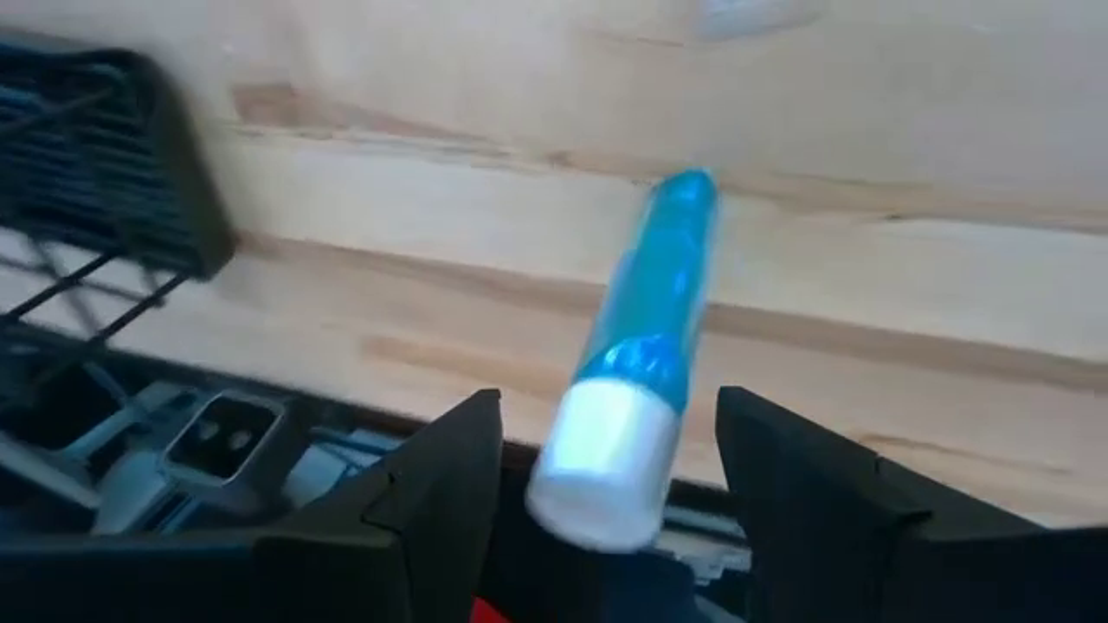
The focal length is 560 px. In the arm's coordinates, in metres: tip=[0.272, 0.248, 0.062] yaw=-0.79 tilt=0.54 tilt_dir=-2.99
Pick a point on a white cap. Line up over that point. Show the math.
White cap: at (598, 490)
Spot straight below the gripper: (619, 405)
Error right in the image ≈ 0.002 m
Error up in the image ≈ 0.013 m, after correcting for the viewing angle (in raw pixels, the point is below the landing spot)
Image right, in the arm's axes = (cos(yaw), sin(yaw)) = (cos(-0.79), sin(-0.79)) = (0.704, -0.710)
Image up, in the arm's axes = (-sin(yaw), cos(yaw)) = (0.710, 0.704)
Move = error right × image right + error up × image up = 0.002 × (0.704, -0.710) + 0.013 × (0.710, 0.704) = (0.011, 0.008) m
New position = tip + move = (0.272, 0.248) + (0.011, 0.008) = (0.283, 0.256) m
Length of the move = √(0.011² + 0.008²) = 0.014 m
Already lined up (within 0.02 m)? 0.014 < 0.02, so yes
